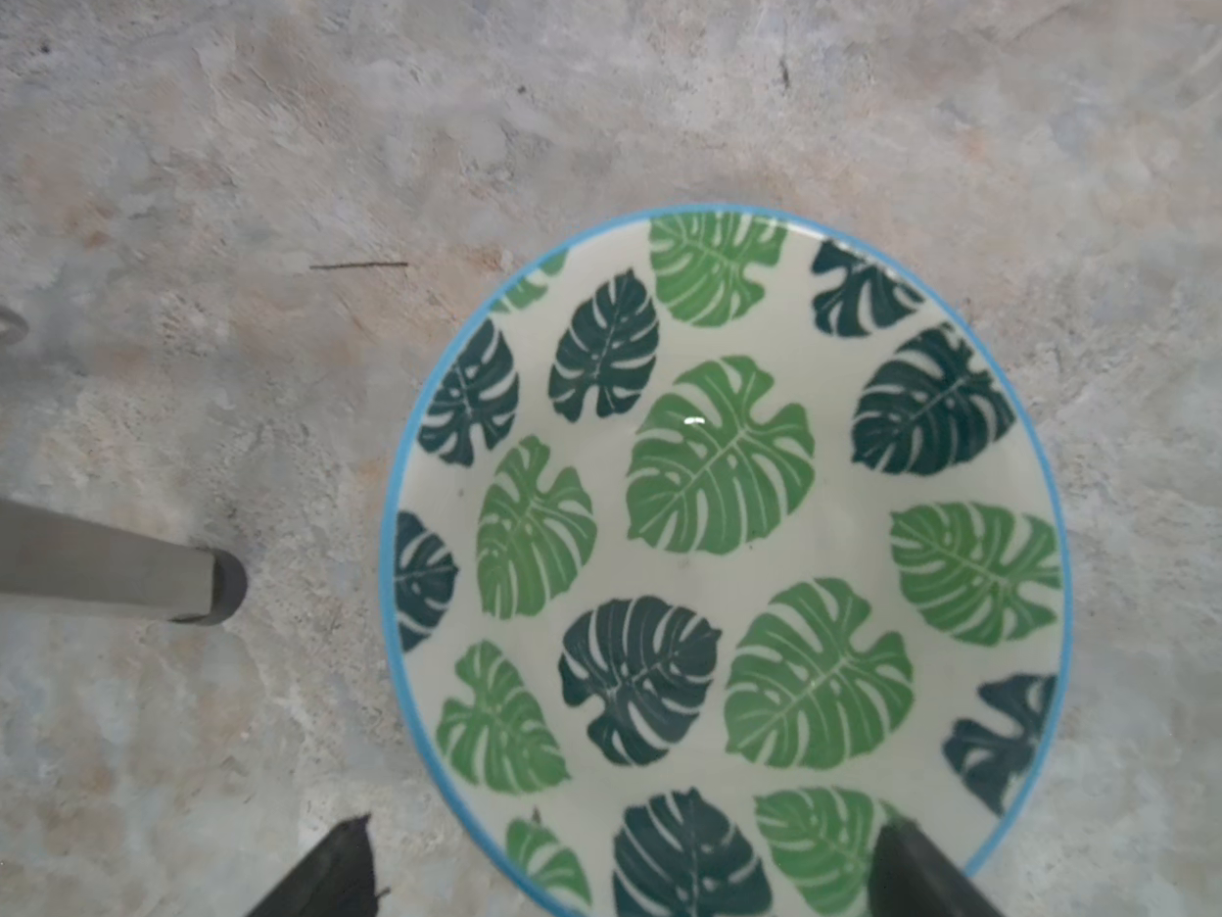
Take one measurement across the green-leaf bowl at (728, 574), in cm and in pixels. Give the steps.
Physical size ≈ 12.1 cm
Edge pixels: (435, 779), (1016, 397)
Apparent size = sqrt((1016 - 435)^2 + (779 - 397)^2) = 695 px
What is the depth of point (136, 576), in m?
0.11
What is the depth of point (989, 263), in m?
0.20
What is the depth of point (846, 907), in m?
0.11
